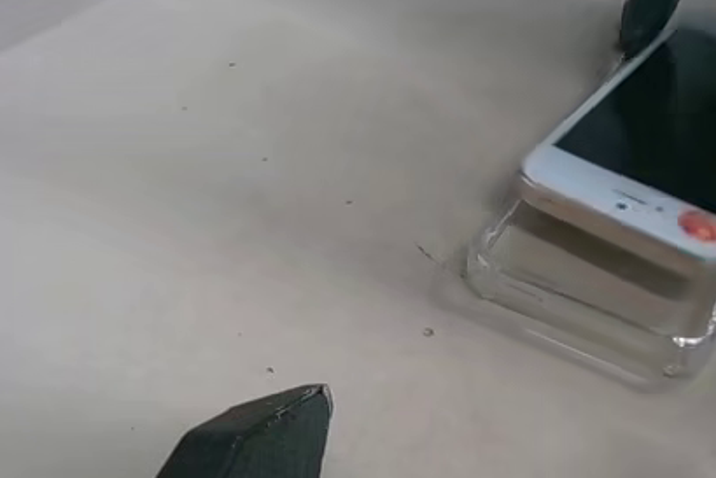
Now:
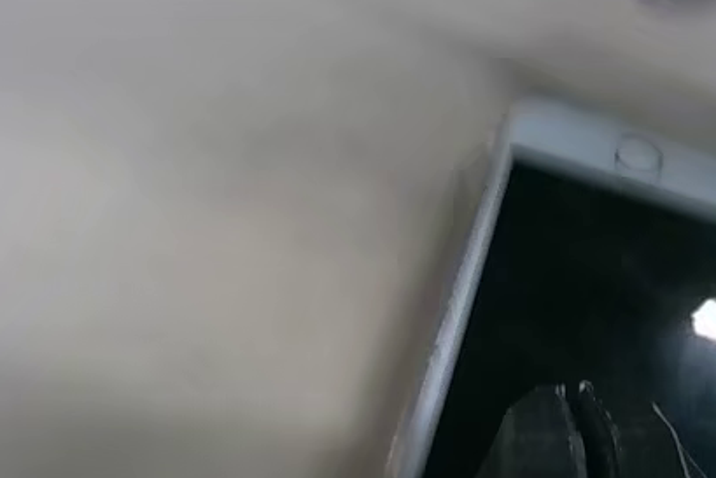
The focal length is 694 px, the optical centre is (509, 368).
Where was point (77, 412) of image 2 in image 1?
[349, 113]
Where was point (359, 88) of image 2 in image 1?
[512, 0]
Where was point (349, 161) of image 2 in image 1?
[500, 32]
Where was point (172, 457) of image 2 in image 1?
[392, 135]
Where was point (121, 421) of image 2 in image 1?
[369, 119]
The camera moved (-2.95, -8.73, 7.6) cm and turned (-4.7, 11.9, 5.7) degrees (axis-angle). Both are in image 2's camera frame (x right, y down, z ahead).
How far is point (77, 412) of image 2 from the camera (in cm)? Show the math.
Match in image 1: (349, 113)
Lens distortion: small
Without the rotation = (349, 113) rotated by (4.7, -11.9, -5.7) degrees = (147, 50)
Shift in y = 50 - 412 = -362 px
Pixels from centre = 50 - 368 = -318 px
Depth = (focal length * move down - pixels from centre * move ahead) / shift = (694 * (-8.73) - (-318) * 7.6) / (-362) = (-6058.62 - (-2416.8)) / (-362) = -3641.82 / (-362) = 10.1 cm
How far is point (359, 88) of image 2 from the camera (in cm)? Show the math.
Match in image 1: (512, 0)
Lens distortion: small
Without the rotation = (512, 0) rotated by (4.7, -11.9, -5.7) degrees = (320, -79)
Shift in y = -79 - 88 = -167 px
Pixels from centre = -79 - 368 = -447 px
Depth = (focal length * move down - pixels from centre * move ahead) / shift = (694 * (-8.73) - (-447) * 7.6) / (-167) = (-6058.62 - (-3397.2)) / (-167) = -2661.42 / (-167) = 15.9 cm
